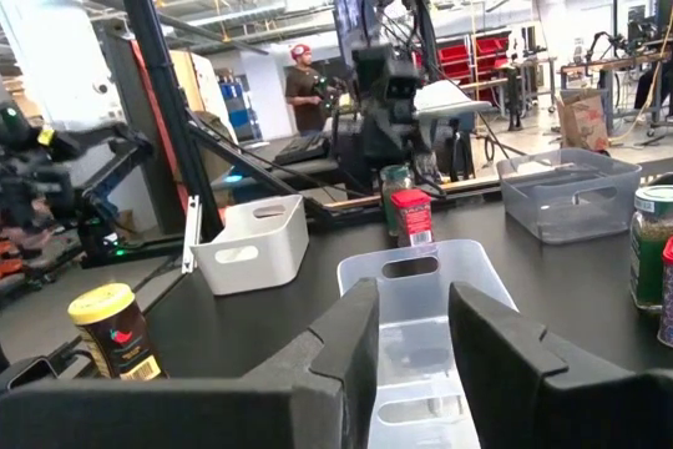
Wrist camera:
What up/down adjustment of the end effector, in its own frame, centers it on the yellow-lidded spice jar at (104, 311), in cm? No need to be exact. 13 cm down
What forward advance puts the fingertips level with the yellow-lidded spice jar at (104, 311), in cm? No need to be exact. roughly 20 cm
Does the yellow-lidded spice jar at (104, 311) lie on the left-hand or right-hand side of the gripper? left
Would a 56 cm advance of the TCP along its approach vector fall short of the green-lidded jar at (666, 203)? no
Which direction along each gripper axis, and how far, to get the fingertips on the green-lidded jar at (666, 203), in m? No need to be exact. 0.23 m to the right, 0.05 m down, 0.23 m forward
